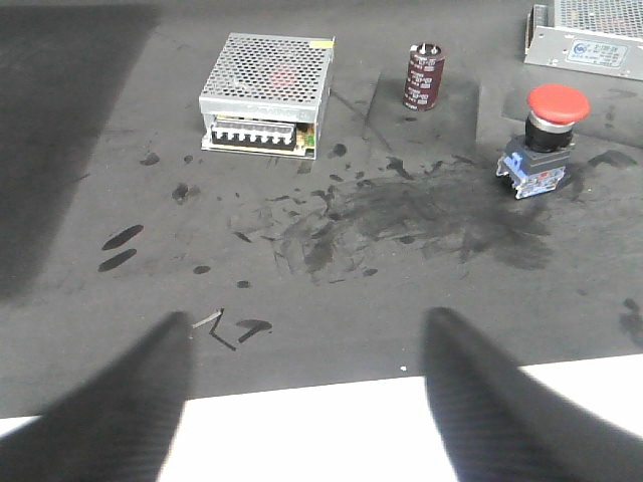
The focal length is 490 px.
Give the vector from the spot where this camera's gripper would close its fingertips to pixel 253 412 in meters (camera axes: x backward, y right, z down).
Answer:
(-0.125, -0.028, 0.065)

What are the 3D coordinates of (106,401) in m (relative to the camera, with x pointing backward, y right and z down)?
(-0.078, -0.032, 0.029)

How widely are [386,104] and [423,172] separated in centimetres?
9.4

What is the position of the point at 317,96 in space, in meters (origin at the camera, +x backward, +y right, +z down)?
(-0.400, 0.006, -0.098)

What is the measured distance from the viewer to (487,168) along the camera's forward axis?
15.71 inches

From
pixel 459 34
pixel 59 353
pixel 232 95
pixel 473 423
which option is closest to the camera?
pixel 473 423

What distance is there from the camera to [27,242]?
354mm

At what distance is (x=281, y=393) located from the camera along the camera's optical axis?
0.826 feet

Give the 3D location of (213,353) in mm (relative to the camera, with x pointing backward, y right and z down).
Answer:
(-294, -57, 80)

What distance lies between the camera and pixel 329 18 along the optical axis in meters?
0.571

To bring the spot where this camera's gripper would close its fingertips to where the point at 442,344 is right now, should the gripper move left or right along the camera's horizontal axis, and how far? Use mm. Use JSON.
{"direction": "right", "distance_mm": 27}

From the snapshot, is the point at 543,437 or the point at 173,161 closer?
the point at 543,437

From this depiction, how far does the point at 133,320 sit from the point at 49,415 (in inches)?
9.74

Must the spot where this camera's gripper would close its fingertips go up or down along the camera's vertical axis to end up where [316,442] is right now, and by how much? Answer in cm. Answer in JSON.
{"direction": "down", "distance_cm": 7.5}

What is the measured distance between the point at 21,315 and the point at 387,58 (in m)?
0.397

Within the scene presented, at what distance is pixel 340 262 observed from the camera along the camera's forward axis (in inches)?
13.28

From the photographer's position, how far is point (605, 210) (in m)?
0.367

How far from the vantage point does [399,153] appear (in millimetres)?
412

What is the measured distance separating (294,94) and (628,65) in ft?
1.054

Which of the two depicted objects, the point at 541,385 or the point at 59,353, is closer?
the point at 541,385

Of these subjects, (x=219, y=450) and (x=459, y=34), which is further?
(x=459, y=34)

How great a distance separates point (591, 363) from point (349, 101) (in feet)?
0.962

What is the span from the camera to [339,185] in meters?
0.388

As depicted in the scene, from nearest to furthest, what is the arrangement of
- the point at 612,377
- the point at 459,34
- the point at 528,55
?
the point at 612,377 < the point at 528,55 < the point at 459,34

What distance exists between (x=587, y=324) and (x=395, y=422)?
5.70 inches

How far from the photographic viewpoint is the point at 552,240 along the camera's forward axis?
1.142 feet

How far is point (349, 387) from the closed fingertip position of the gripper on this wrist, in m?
0.146
